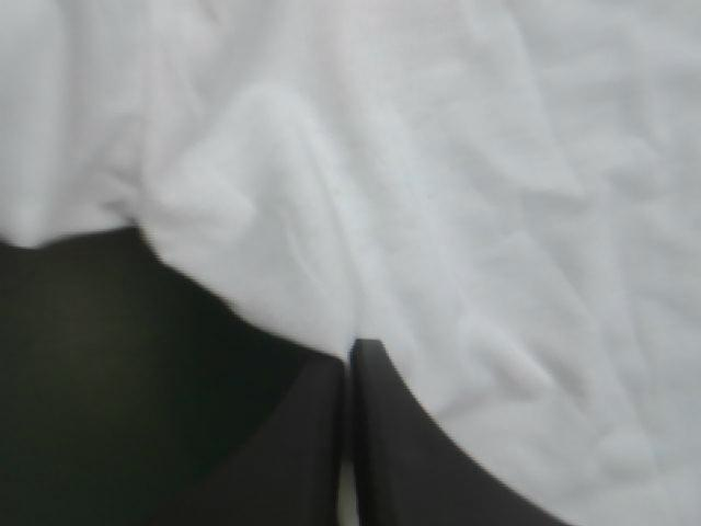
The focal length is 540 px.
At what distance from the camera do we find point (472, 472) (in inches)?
2.75

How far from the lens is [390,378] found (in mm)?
97

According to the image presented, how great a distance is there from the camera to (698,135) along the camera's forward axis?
16.8cm

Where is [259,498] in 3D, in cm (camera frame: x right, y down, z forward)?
(-1.0, 3.0, 6.3)

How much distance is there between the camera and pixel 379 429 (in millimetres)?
81

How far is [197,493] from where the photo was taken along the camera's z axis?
0.065 m

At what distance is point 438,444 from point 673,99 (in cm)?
14.3

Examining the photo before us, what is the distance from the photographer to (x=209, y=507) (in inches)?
2.40

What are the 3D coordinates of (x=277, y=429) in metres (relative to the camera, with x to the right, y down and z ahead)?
(-0.010, 0.029, 0.081)

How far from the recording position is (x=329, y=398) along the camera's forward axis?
9.0cm

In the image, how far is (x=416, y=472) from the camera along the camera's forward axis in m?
0.069

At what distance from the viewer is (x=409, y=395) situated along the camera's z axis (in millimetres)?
92

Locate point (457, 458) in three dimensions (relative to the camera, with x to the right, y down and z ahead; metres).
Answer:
(0.015, 0.030, 0.073)
